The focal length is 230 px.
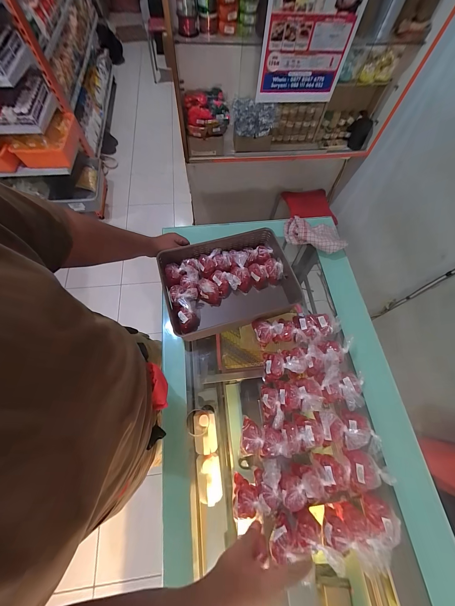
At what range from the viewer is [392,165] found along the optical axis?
1.179 m

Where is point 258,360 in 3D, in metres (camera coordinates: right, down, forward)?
(0.106, 0.201, 0.792)

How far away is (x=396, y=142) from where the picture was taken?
1.100 m

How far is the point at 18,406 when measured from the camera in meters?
0.193

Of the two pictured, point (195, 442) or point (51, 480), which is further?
point (195, 442)

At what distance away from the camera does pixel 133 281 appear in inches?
63.42

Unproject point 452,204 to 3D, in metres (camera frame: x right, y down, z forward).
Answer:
(1.093, -0.480, 1.103)

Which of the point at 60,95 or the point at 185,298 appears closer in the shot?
the point at 185,298

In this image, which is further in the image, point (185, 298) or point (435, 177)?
point (435, 177)

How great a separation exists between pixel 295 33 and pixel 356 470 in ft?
4.448

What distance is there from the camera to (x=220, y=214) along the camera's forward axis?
5.740 ft

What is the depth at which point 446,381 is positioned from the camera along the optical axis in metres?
0.850

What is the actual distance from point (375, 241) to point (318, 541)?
148.4cm

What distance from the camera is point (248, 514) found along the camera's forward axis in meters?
0.435

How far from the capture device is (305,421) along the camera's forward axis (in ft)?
1.683

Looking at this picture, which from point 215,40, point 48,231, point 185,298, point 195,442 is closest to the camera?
point 48,231

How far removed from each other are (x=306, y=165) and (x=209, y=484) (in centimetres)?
152.4

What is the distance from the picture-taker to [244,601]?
1.067 feet

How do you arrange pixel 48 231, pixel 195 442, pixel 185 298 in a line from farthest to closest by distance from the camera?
pixel 195 442 → pixel 185 298 → pixel 48 231

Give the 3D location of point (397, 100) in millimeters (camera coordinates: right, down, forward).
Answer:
(769, -916, 1026)

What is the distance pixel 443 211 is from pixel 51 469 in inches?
65.90

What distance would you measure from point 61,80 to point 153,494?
2721 mm

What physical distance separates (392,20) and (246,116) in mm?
580
